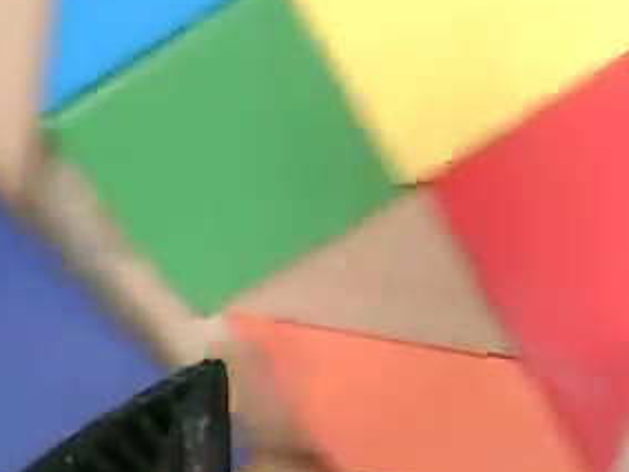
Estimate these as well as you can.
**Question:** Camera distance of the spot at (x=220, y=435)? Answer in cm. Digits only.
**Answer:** 12.5

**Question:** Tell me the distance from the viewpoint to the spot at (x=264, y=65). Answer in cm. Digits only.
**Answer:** 13.0

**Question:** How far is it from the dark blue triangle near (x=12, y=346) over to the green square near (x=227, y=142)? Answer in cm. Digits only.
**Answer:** 4.3

